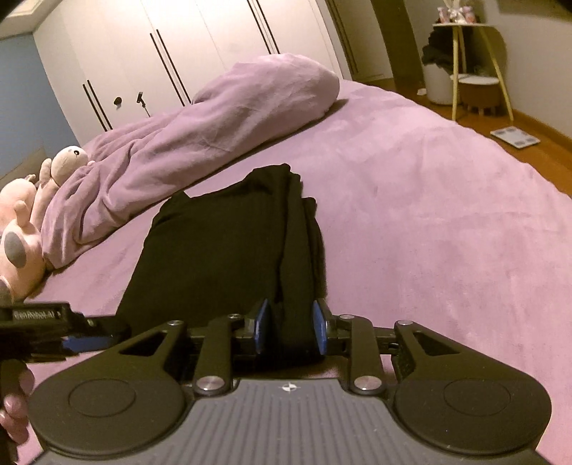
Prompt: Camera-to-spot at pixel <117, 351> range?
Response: ~6.2 centimeters

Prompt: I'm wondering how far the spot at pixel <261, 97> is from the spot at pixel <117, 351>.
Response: ~54.2 centimeters

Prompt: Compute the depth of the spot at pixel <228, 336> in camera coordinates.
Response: ~8.1 centimeters

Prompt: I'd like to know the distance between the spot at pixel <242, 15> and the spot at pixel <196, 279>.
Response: ~214.2 centimeters

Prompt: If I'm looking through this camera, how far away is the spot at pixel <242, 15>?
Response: ~144.3 centimeters

